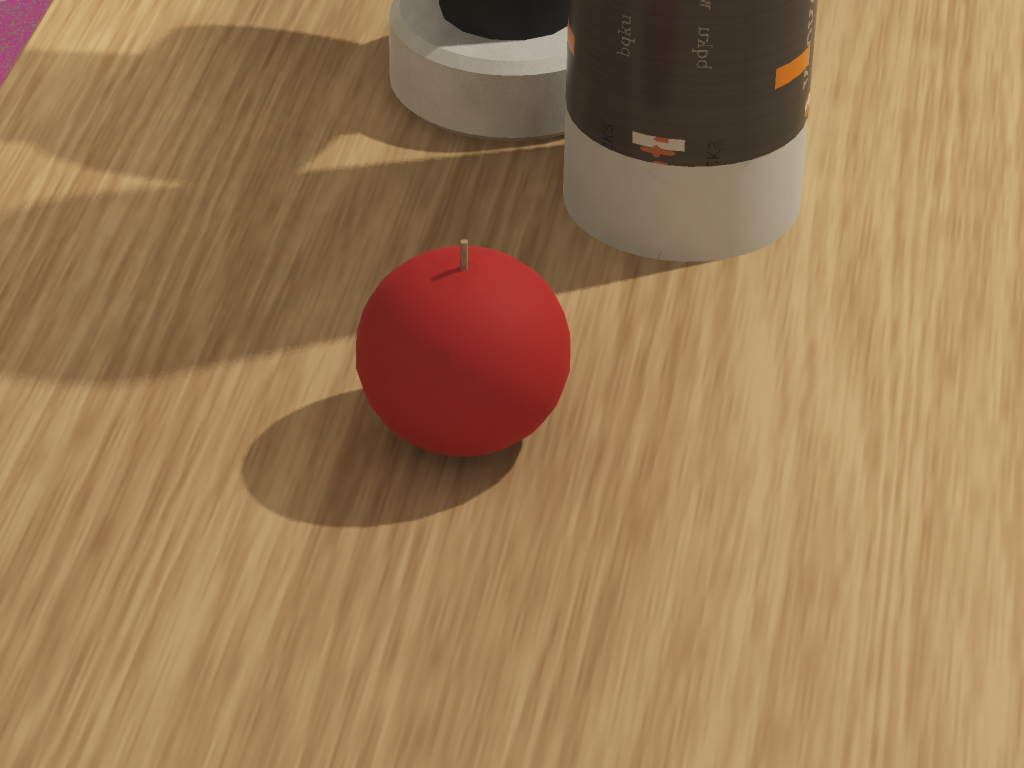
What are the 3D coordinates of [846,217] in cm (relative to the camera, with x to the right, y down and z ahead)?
(12.3, -6.1, 113.4)

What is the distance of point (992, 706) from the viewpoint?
917mm

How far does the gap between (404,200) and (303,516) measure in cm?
19.0

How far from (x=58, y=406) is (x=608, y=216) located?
213mm

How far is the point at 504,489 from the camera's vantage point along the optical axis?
99.9cm

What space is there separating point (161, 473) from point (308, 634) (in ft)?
0.311

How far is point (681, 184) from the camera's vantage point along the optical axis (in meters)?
1.090

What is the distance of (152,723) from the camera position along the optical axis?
0.905 m

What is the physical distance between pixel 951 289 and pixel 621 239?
0.119m

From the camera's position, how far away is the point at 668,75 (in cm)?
106.5

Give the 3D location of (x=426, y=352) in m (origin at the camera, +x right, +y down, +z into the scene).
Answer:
(-0.027, -0.010, 0.972)

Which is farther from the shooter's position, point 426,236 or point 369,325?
point 426,236

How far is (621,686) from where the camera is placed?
0.922 metres

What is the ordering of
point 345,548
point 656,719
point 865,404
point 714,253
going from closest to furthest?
1. point 656,719
2. point 345,548
3. point 865,404
4. point 714,253

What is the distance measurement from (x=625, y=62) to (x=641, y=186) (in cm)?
4.9

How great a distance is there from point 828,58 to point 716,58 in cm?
17.9

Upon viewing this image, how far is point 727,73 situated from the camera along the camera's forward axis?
1.064 m

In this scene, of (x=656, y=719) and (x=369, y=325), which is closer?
(x=656, y=719)

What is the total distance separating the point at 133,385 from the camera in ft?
3.418

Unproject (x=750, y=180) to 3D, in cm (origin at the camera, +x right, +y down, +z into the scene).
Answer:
(8.4, -7.2, 109.5)

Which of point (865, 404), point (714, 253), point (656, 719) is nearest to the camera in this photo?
point (656, 719)

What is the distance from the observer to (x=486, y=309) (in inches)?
38.38

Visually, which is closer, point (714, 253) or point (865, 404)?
point (865, 404)
